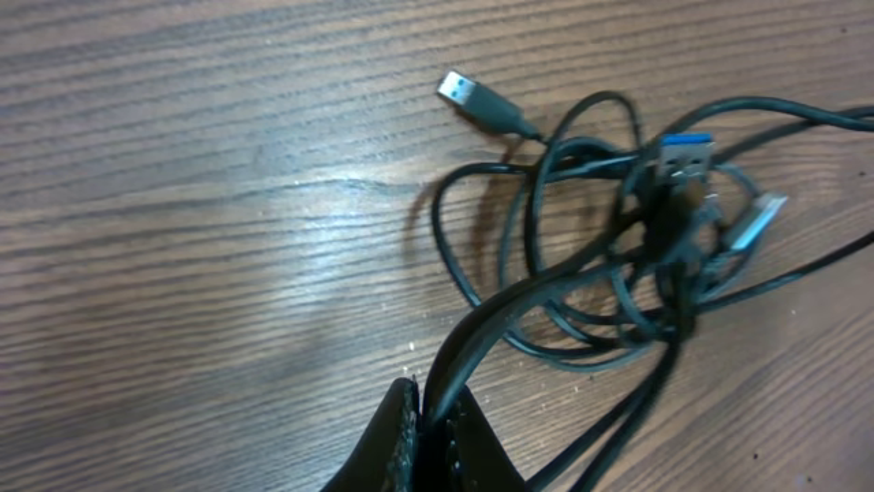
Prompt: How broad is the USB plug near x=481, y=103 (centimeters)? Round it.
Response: It's about 2 cm across.

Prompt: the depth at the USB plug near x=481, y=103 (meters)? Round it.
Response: 0.22 m or so.

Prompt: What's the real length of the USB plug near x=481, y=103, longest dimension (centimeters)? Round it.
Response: Somewhere around 5 cm.

